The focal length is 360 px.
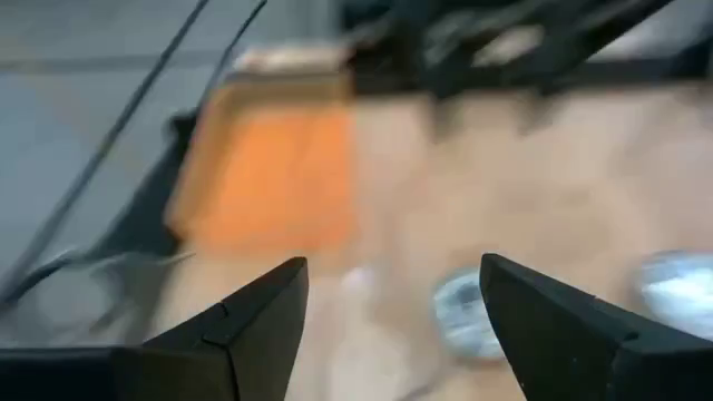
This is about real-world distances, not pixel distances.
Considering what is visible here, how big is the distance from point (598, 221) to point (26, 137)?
2.533 m

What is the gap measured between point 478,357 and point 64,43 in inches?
130.51

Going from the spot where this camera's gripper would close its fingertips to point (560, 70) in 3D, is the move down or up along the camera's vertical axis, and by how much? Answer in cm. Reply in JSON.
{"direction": "up", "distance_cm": 9.2}

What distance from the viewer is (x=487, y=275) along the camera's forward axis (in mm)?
102

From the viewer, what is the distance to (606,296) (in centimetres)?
34.1

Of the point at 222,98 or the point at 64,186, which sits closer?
the point at 222,98

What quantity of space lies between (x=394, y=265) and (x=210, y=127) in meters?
0.288

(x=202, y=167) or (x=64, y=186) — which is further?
(x=64, y=186)

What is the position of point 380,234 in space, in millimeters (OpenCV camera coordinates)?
(23, 33, 400)

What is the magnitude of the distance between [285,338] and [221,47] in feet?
8.786

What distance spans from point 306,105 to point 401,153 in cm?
17.5

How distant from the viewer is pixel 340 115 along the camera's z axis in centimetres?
52.8

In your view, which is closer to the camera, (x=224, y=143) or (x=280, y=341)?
(x=280, y=341)

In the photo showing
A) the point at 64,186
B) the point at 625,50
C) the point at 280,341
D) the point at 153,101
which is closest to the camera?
the point at 280,341

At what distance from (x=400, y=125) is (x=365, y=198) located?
0.460 feet

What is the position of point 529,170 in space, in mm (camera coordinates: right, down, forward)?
(211, -41, 445)

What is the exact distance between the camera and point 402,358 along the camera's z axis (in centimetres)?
31.8

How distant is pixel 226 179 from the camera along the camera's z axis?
0.459 m

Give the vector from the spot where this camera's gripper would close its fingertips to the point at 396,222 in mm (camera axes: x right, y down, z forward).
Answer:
(31, 1, 300)

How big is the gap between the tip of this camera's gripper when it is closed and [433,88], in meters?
0.138

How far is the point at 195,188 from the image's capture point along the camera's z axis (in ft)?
1.257

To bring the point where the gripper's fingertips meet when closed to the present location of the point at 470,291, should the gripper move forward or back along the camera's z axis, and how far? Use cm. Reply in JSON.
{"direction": "forward", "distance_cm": 20.6}

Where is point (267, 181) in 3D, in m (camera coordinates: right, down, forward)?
(-0.116, -0.030, 0.459)

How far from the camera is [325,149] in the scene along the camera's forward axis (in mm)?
489

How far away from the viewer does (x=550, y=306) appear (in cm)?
7.2

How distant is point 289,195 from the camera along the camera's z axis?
44.1 centimetres

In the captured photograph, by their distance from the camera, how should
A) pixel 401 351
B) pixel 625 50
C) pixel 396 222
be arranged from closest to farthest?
1. pixel 401 351
2. pixel 396 222
3. pixel 625 50
